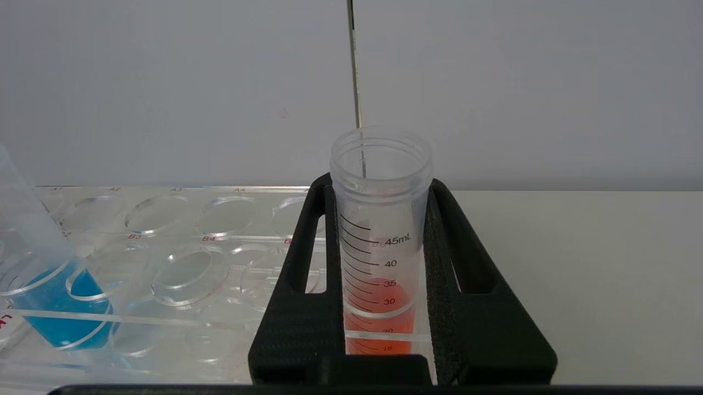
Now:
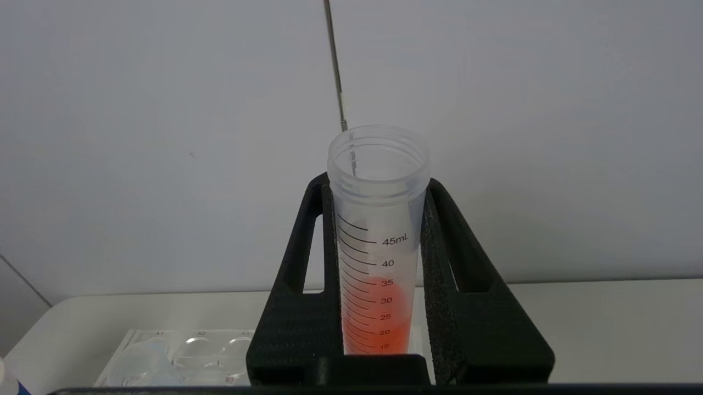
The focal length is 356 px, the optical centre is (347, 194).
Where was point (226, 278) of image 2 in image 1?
[180, 172]
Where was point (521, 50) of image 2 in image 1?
out of view
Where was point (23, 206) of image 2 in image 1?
out of view
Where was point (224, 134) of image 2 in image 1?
out of view
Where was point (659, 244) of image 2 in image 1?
out of view
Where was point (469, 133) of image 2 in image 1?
out of view
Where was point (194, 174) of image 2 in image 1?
out of view
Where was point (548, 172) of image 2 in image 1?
out of view
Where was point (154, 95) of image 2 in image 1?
out of view
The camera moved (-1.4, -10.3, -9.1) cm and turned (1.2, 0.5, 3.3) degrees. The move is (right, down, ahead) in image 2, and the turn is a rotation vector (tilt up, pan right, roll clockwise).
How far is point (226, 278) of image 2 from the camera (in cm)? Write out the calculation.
Same point in image 1: (180, 172)
Lens distortion: small
Without the rotation = (180, 172) rotated by (-1.2, -0.5, -3.3) degrees = (176, 189)
Parallax in y = 189 − 278 = -89 px
Pixels from centre = 189 − 194 = -5 px
Depth = (focal length × move down − pixels from centre × move ahead) ÷ parallax = (356 × (-10.3) − (-5) × (-9.1)) ÷ (-89) = (-3666.8 − 45.5) ÷ (-89) = -3712.3 ÷ (-89) = 41.7 cm
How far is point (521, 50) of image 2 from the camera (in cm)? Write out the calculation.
Same point in image 1: out of view, so can't triangulate
Depth ≈ 24.0 cm
